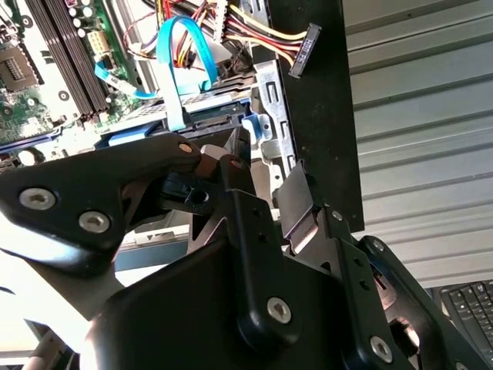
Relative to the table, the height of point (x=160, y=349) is 31 centimeters.
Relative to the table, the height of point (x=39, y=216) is 29 centimeters.
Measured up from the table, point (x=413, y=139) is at 0 centimeters.
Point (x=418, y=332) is 28 centimeters above the table.
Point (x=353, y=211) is 17 centimeters above the table.
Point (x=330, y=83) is 17 centimeters above the table.
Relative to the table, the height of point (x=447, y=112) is 0 centimeters.
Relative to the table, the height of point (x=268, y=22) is 17 centimeters.
